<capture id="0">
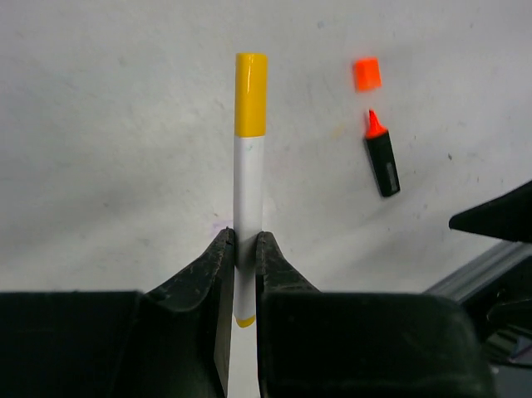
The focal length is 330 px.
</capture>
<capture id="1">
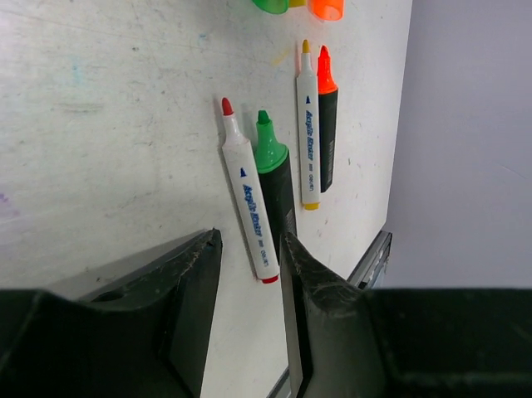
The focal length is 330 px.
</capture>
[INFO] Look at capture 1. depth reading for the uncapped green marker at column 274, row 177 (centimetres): 16.4
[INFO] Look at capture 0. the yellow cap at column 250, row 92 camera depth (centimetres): 12.0
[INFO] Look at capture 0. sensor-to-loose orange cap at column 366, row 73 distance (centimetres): 35.1
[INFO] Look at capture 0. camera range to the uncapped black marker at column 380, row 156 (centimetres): 36.3
